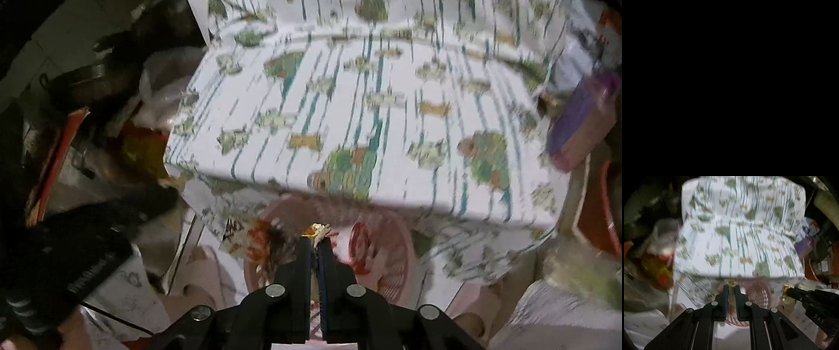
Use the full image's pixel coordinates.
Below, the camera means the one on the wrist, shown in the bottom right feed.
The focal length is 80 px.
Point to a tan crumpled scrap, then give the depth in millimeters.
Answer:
(731,293), 116 millimeters

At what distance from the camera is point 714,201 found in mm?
308

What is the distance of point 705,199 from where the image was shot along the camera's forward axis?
29.4 cm

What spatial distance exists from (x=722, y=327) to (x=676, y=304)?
13.52 inches

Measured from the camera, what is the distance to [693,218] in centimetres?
32.2

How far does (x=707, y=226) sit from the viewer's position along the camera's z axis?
1.077ft

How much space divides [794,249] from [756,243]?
0.24 m

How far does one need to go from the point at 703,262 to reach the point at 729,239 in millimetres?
132

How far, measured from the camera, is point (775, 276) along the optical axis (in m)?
0.25

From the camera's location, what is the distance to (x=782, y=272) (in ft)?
0.87

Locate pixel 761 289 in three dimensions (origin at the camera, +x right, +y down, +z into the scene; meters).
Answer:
(0.152, 0.115, 0.382)

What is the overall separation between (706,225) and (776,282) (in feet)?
1.60

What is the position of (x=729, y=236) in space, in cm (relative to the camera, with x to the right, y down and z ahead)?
(-0.7, -11.8, 31.3)

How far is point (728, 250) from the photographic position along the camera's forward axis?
0.28m

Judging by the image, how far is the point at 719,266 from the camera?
0.797ft

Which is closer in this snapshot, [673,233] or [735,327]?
[735,327]

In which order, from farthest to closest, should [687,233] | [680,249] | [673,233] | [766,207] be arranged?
[673,233]
[766,207]
[687,233]
[680,249]
